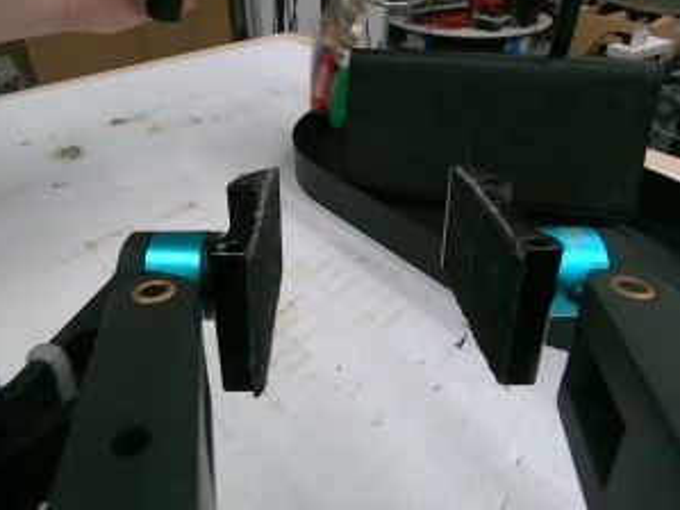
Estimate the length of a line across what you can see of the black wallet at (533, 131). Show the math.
Physical span ≈ 18.0 cm
Edges: (349, 117), (646, 141)
Span in the image = √((646 - 349)² + (141 - 117)²) = 298 px
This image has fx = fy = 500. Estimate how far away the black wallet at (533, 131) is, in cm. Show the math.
Depth = focal length × physical span / span in the image = 500 × 18.0 / 298 = 30.2 cm
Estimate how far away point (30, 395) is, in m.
0.07
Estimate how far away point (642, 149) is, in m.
0.29
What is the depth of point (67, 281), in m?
0.28
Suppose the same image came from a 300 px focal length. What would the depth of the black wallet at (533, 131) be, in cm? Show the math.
Depth = focal length × physical span / span in the image = 300 × 18.0 / 298 = 18.1 cm
